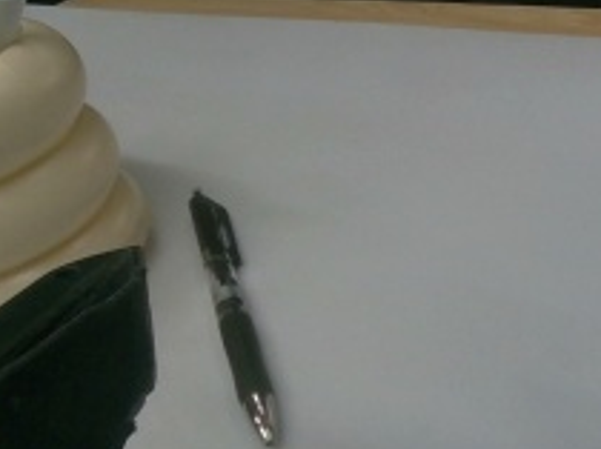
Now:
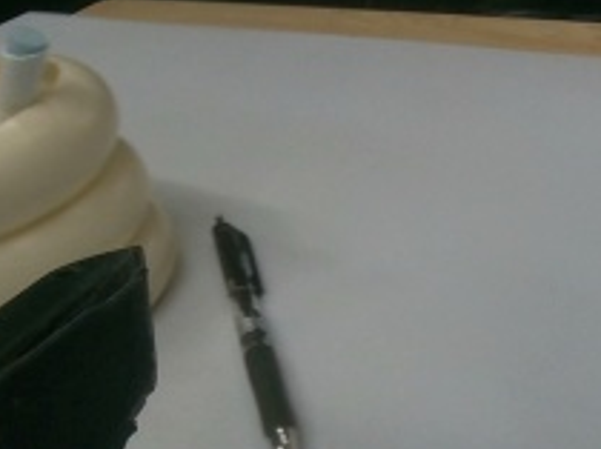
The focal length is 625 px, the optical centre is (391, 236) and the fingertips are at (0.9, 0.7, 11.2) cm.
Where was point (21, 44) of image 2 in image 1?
out of view
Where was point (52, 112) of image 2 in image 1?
[17, 69]
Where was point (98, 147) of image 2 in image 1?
[64, 109]
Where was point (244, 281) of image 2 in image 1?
[221, 251]
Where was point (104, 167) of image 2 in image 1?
[70, 131]
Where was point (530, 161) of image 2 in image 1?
[516, 135]
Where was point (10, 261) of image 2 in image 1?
out of view
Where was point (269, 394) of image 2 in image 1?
[245, 361]
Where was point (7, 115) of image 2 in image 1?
out of view
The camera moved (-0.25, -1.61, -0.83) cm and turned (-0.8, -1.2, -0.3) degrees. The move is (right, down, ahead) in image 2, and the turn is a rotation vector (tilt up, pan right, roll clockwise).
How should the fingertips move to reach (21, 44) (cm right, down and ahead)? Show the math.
Match in image 1: out of view, so can't triangulate
Depth by eye ≈ 19.3 cm
Right of the camera ≈ -11.6 cm
Down from the camera ≈ -6.0 cm
From the fingertips = (right, down, depth) - fingertips = (-11.6, -6.0, 19.3) - (0.9, 0.7, 11.2) = (-12.5, -6.7, 8.1) cm
Between the fingers? no
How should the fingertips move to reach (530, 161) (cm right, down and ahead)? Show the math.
Match in image 1: (516, 135)
Lens distortion: small
Corrected for the turn = (516, 135) rotated by (0.8, 1.2, 0.3) degrees = (531, 126)
Shift in y = 126 - 161 = -35 px
Pixels from centre = 126 - 236 = -110 px
Depth = (focal length · move down - pixels from centre · move ahead) / shift = (625 · (-1.61) - (-110) · (-0.83)) / (-35) = (-1006.25 - 91.3) / (-35) = -1097.55 / (-35) = 31.4 cm
Right of the camera = (x - centre x) · depth / focal length = (530 - 391) · 31.4 / 625 = 7.0 cm
Down from the camera = (y - centre y) · depth / focal length = (161 - 236) · 31.4 / 625 = -3.8 cm
From the fingertips = (right, down, depth) - fingertips = (7.0, -3.8, 31.4) - (0.9, 0.7, 11.2) = (6.1, -4.5, 20.2) cm
Between the fingers? no
